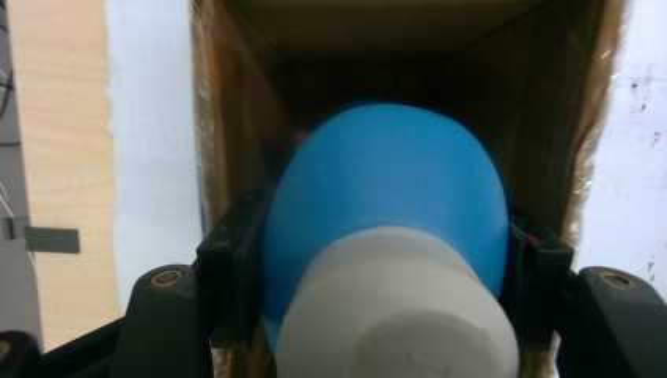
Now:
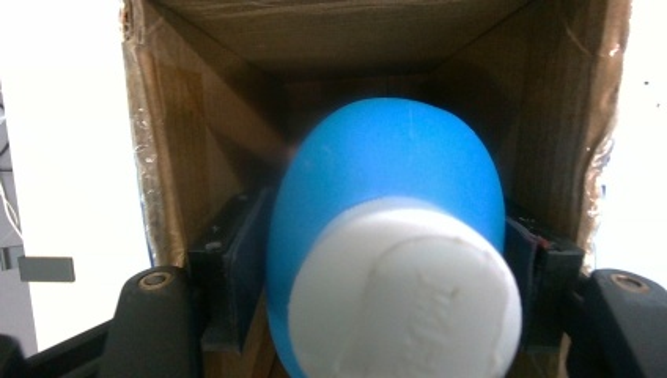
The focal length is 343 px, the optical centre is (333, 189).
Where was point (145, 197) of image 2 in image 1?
[202, 158]
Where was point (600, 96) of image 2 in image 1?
[592, 92]
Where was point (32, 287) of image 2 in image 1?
[38, 257]
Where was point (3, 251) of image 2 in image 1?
[7, 221]
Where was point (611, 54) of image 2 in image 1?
[605, 53]
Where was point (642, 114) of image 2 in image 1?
[627, 111]
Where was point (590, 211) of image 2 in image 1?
[580, 186]
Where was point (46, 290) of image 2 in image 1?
[52, 261]
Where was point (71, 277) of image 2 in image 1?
[77, 249]
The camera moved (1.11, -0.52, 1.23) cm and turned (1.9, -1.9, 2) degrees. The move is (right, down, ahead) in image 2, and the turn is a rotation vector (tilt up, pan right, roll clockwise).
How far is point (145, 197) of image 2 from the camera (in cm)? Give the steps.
Same point in image 1: (202, 158)
Lens distortion: small
Without the rotation = (202, 158) rotated by (-1.9, 1.9, -2) degrees = (214, 174)
Parallax in x = 214 − 145 = 69 px
Pixels from centre = 214 − 333 = -119 px
Depth = (focal length × move right − pixels from centre × move ahead) / parallax = (343 × 1.11 − (-119) × 1.23) / 69 = (380.73 − (-146.37)) / 69 = 527.1 / 69 = 7.6 cm
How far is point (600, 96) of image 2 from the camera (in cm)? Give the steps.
Same point in image 1: (592, 92)
Lens distortion: small
Without the rotation = (592, 92) rotated by (-1.9, 1.9, -2) degrees = (604, 93)
Parallax in x = 604 − 600 = 4 px, too small to triangulate
Depth ≈ 6.9 cm
